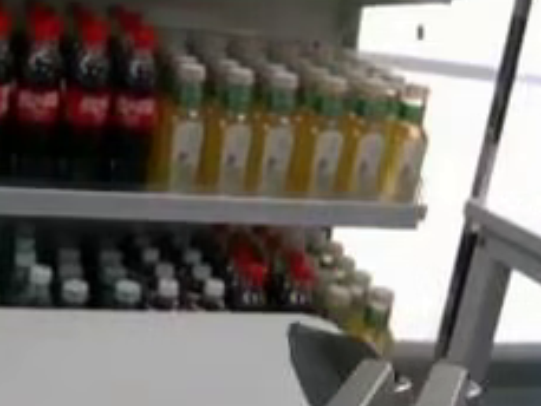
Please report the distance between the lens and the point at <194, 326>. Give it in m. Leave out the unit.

0.596

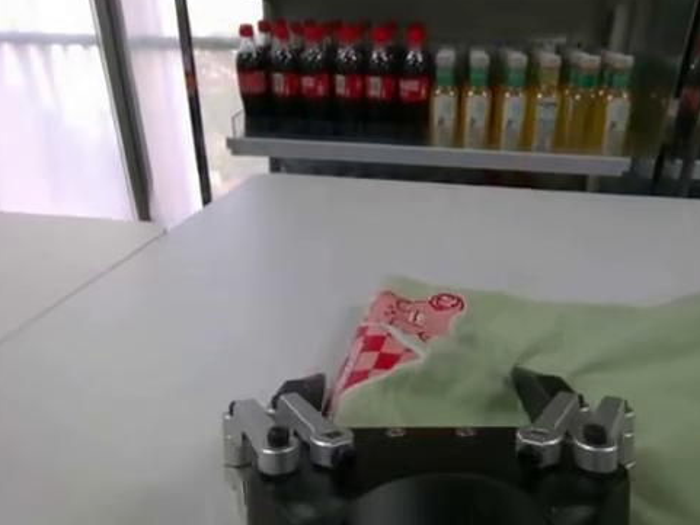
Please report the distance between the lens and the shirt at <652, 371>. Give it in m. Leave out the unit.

0.238

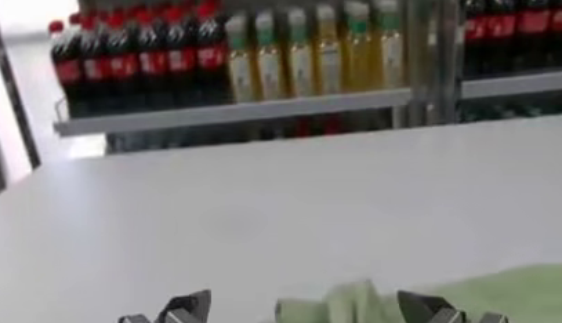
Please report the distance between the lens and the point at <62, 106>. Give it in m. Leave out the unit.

1.170

